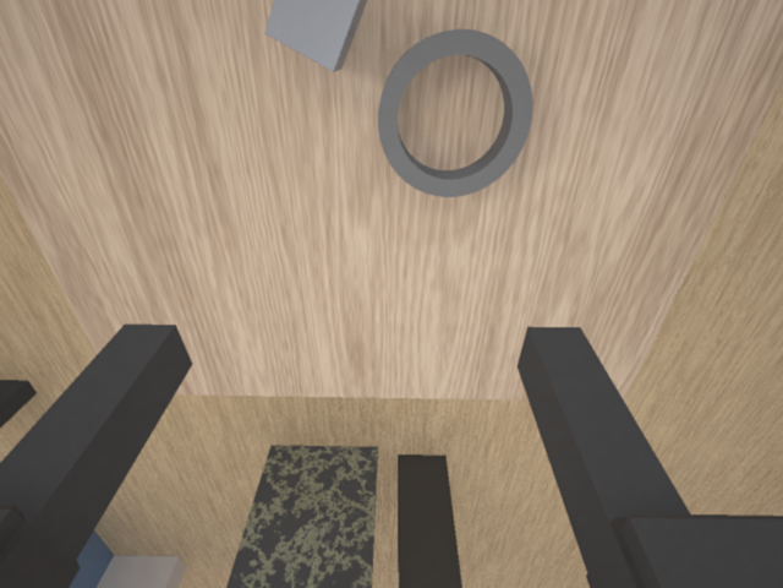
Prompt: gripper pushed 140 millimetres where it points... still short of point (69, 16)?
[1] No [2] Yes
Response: 2

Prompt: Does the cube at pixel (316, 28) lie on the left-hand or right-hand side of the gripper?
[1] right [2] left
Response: 2

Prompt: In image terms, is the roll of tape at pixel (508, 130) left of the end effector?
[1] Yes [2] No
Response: 2

